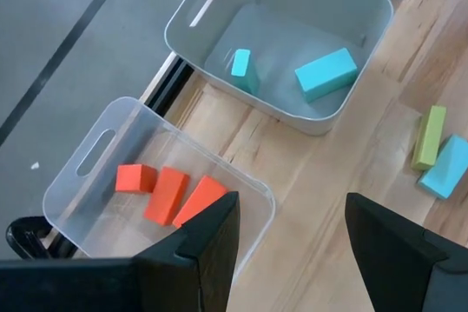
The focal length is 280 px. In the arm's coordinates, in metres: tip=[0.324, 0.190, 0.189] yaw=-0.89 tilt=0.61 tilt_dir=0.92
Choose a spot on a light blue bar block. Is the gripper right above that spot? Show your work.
Light blue bar block: at (244, 73)
Where the gripper would land: (315, 219)
Error right in the picture ≈ -0.063 m
Error up in the picture ≈ 0.144 m
Picture right, in the arm's axes = (cos(yaw), sin(yaw)) = (cos(-0.89), sin(-0.89)) = (0.629, -0.777)
Picture up, in the arm's axes = (-sin(yaw), cos(yaw)) = (0.777, 0.629)
Move = error right × picture right + error up × picture up = -0.063 × (0.629, -0.777) + 0.144 × (0.777, 0.629) = (0.072, 0.140) m
Goal = tip + move = (0.324, 0.190) + (0.072, 0.140) = (0.396, 0.330) m
Length of the move = √(0.072² + 0.140²) = 0.157 m
Lined up (within 0.02 m)? 0.157 ≥ 0.02, so no
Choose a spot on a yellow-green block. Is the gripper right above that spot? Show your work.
Yellow-green block: at (427, 142)
Where the gripper would land: (315, 219)
Error right in the picture ≈ 0.115 m
Error up in the picture ≈ 0.073 m
Picture right, in the arm's axes = (cos(yaw), sin(yaw)) = (cos(-0.89), sin(-0.89)) = (0.629, -0.777)
Picture up, in the arm's axes = (-sin(yaw), cos(yaw)) = (0.777, 0.629)
Move = error right × picture right + error up × picture up = 0.115 × (0.629, -0.777) + 0.073 × (0.777, 0.629) = (0.129, -0.043) m
Goal = tip + move = (0.324, 0.190) + (0.129, -0.043) = (0.453, 0.147) m
Length of the move = √(0.129² + (-0.043)²) = 0.136 m
Lined up (within 0.02 m)? 0.136 ≥ 0.02, so no
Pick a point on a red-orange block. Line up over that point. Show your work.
Red-orange block: at (136, 175)
Where the gripper would land: (315, 219)
Error right in the picture ≈ -0.190 m
Error up in the picture ≈ 0.047 m
Picture right, in the arm's axes = (cos(yaw), sin(yaw)) = (cos(-0.89), sin(-0.89)) = (0.629, -0.777)
Picture up, in the arm's axes = (-sin(yaw), cos(yaw)) = (0.777, 0.629)
Move = error right × picture right + error up × picture up = -0.190 × (0.629, -0.777) + 0.047 × (0.777, 0.629) = (-0.083, 0.177) m
Goal = tip + move = (0.324, 0.190) + (-0.083, 0.177) = (0.241, 0.367) m
Length of the move = √((-0.083)² + 0.177²) = 0.195 m
Lined up before moving (within 0.02 m)? 0.195 ≥ 0.02, so no
